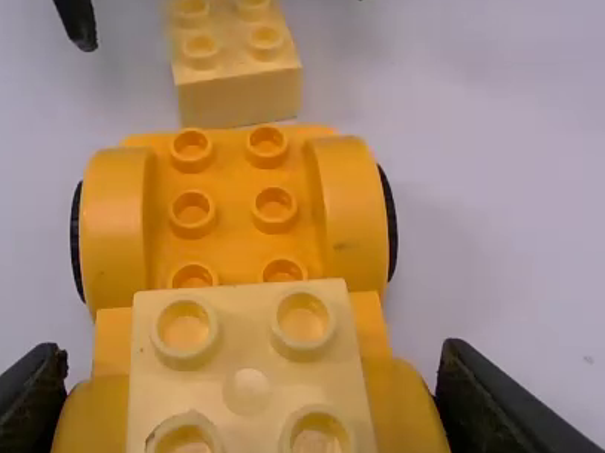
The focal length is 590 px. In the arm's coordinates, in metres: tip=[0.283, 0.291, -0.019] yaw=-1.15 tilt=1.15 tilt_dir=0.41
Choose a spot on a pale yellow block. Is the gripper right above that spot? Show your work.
Pale yellow block: at (246, 389)
Where the gripper would land: (255, 377)
Offset right in the image ≈ -0.001 m
Offset up in the image ≈ -0.007 m
Image right, in the arm's axes = (cos(yaw), sin(yaw)) = (cos(-1.15), sin(-1.15)) = (0.408, -0.913)
Image up, in the arm's axes = (-sin(yaw), cos(yaw)) = (0.913, 0.408)
Move = offset right × image right + offset up × image up = -0.001 × (0.408, -0.913) + (-0.007) × (0.913, 0.408) = (-0.007, -0.002) m
Target = tip + move = (0.283, 0.291) + (-0.007, -0.002) = (0.276, 0.289) m
Distance to move = √((-0.007)² + (-0.002)²) = 0.007 m
Lined up (within 0.02 m)? 0.007 < 0.02, so yes
